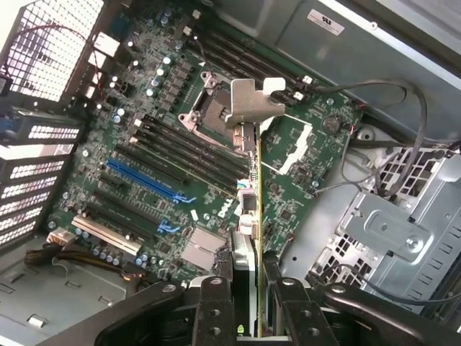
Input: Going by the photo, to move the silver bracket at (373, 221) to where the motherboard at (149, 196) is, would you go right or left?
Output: left
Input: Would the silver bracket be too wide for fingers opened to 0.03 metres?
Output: yes
